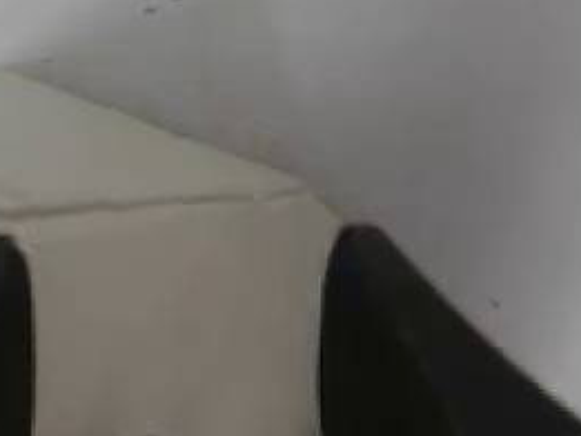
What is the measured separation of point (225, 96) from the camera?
0.837 ft

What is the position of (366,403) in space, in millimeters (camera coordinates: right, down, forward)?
(7, 16, 102)

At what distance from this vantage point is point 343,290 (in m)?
0.107

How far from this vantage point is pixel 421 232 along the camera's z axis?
0.758ft

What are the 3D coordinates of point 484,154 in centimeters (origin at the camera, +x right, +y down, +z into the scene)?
(3.9, -1.3, 22.5)

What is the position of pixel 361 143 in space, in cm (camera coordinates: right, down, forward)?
(1.5, -1.6, 23.8)

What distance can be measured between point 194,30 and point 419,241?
2.98 inches

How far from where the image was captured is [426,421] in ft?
0.279

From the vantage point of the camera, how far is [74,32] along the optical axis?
0.279m

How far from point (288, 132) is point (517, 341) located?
0.066 m

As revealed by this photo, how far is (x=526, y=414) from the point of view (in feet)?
0.282

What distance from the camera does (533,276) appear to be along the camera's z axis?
0.722 ft

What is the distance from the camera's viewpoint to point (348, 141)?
9.42 inches

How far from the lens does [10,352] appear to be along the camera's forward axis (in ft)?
0.352
